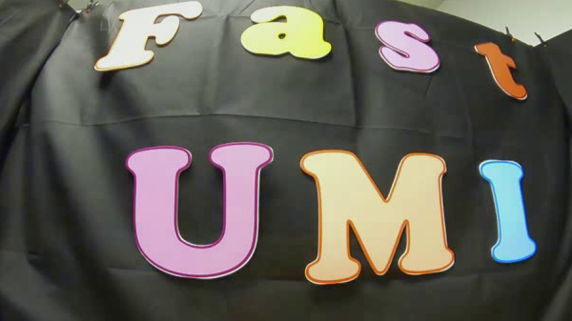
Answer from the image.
Would you say the spot at (70, 279) sits under 20 cm away from the camera?
=> No.
What's the range from the camera to the spot at (169, 54)? A rough figure will do.
=> Approximately 74 cm.
Could you work out the distance between the spot at (169, 54) and the spot at (282, 163)? A rough figure will do.
=> Approximately 46 cm.
Now find how far the spot at (225, 150) is from the spot at (453, 274). A rough figure will do.
=> Approximately 58 cm.
How far into the scene is the spot at (282, 163), counting from the camera? A rough figure will do.
=> Approximately 62 cm.
For this image, determine the depth of the spot at (103, 151). A rough figure will do.
=> Approximately 62 cm.
distance from camera to the spot at (453, 181)? A rough figure will do.
=> Approximately 63 cm.
What's the depth of the spot at (225, 150) in this frame? A rough figure will do.
=> Approximately 61 cm.
